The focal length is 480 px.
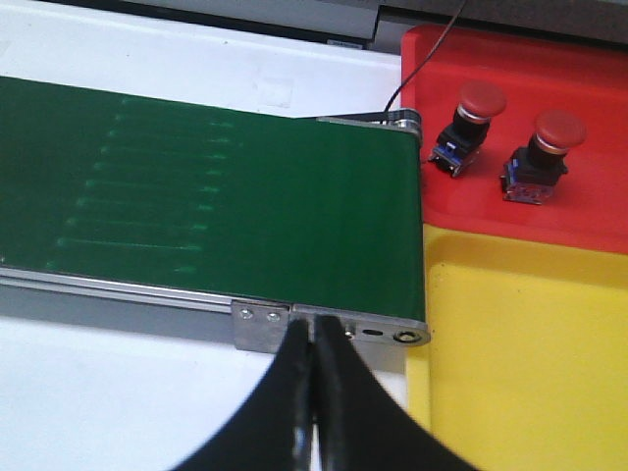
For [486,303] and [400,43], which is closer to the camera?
[486,303]

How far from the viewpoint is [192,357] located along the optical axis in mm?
318

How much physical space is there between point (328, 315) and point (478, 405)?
0.416 ft

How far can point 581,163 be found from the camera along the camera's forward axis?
1.492ft

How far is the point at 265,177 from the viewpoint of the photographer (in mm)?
319

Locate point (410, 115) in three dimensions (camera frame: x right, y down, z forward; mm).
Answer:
(75, -82, 366)

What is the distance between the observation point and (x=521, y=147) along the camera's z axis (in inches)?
15.65

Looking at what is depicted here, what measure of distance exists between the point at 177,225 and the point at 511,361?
0.789ft

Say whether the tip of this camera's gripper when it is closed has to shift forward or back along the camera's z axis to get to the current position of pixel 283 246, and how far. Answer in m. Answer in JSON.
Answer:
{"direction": "forward", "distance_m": 0.174}

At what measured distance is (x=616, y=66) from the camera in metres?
0.501

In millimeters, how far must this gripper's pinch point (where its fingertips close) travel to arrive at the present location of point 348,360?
27

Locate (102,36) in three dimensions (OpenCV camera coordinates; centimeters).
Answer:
(-21.2, -19.1, 49.7)

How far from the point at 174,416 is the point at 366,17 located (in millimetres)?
414

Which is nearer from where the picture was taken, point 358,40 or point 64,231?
point 64,231

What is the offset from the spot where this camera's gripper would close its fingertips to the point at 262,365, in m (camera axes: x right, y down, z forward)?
(-0.035, 0.061, 0.203)

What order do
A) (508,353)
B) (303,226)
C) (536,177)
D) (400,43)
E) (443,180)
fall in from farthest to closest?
(400,43), (443,180), (536,177), (508,353), (303,226)

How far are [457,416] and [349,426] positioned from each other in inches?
10.68

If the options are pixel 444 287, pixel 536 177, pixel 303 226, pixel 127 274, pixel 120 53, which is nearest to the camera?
pixel 127 274

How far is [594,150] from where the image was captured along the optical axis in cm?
46.7

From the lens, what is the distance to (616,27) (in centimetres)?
46.2

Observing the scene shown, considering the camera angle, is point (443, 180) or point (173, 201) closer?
point (173, 201)

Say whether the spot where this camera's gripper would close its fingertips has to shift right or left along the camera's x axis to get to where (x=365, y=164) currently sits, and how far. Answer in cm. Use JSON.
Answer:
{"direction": "right", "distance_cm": 3.5}

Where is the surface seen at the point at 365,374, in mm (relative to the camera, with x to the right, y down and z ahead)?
(10, 27, 86)

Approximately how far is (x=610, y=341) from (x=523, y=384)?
0.079 metres

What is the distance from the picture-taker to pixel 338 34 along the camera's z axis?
52.5cm

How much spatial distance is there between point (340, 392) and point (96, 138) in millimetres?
298

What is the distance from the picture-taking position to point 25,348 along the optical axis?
12.24 inches
